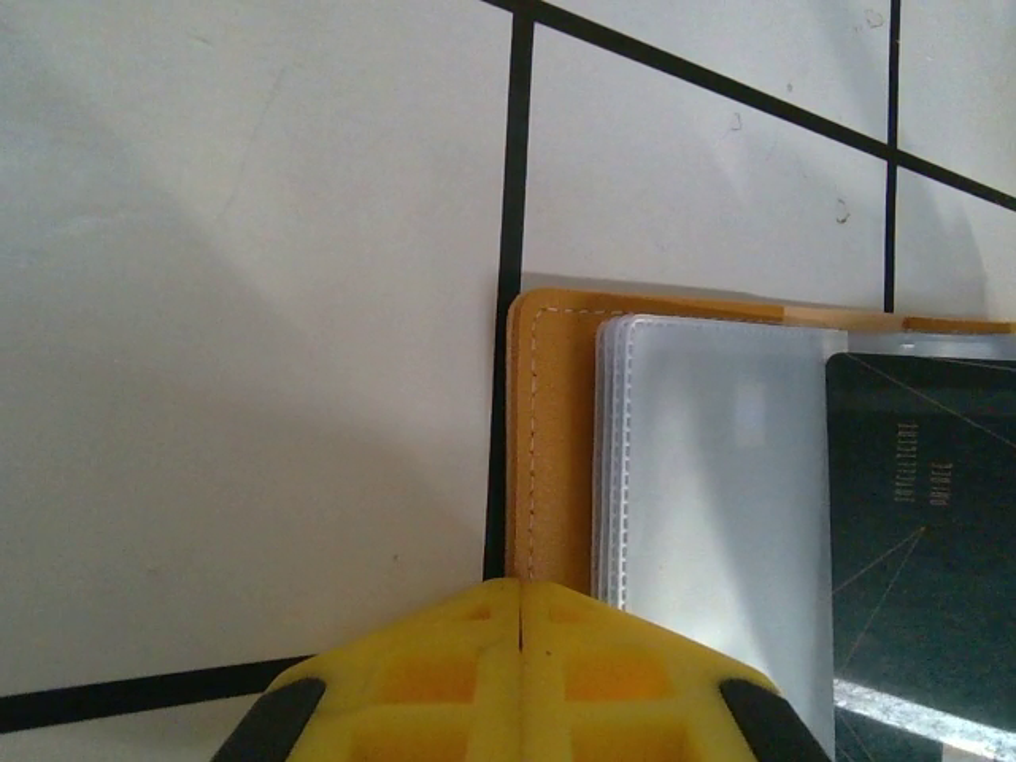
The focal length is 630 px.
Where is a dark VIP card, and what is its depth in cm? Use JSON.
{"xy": [923, 427], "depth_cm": 10.8}
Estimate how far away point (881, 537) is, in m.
0.111
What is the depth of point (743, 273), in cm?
12.1
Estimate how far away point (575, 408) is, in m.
0.098
